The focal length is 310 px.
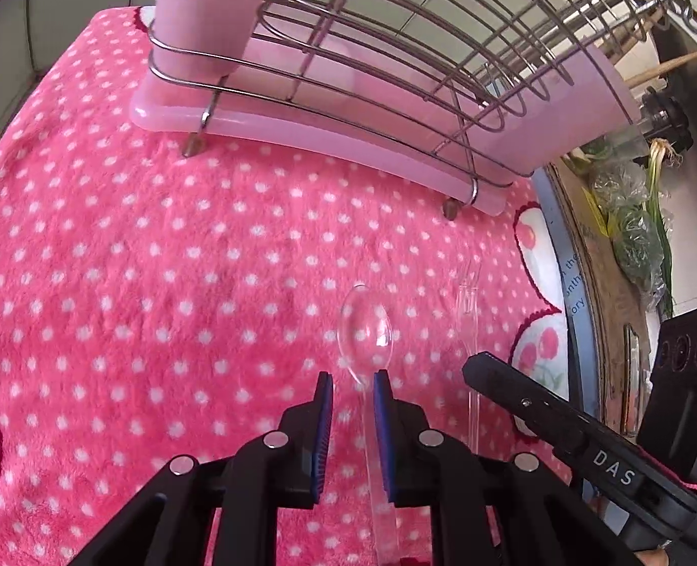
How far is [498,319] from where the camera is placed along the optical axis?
22.0 cm

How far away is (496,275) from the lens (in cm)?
23.6

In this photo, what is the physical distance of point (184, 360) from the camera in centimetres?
12.2

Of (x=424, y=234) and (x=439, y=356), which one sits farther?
(x=424, y=234)

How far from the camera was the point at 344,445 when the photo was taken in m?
0.142

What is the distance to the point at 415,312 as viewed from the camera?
18.6cm

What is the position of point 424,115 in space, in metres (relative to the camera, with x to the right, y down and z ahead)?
(0.053, -0.120, 0.194)

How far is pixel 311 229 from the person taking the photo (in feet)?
0.563

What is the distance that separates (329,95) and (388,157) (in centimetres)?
5.1

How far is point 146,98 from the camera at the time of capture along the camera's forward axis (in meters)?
0.114

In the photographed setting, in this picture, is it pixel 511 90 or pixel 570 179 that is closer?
pixel 511 90

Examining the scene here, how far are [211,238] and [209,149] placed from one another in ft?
0.193

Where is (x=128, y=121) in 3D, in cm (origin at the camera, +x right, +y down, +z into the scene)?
(-13.3, -10.0, 13.5)

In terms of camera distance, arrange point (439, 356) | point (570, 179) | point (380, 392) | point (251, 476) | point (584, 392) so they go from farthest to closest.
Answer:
point (570, 179) > point (584, 392) > point (439, 356) > point (380, 392) > point (251, 476)

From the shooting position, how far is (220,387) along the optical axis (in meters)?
0.127

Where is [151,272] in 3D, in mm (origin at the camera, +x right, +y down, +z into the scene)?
(-93, -6, 126)

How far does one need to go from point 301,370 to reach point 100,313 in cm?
10.3

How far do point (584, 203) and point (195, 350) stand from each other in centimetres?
52.3

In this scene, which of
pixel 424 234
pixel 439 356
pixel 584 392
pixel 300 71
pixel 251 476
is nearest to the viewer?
pixel 251 476

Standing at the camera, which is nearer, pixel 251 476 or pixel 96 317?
pixel 251 476

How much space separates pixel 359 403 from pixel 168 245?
125mm

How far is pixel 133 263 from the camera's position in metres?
0.122

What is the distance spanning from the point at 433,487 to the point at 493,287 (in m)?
0.197
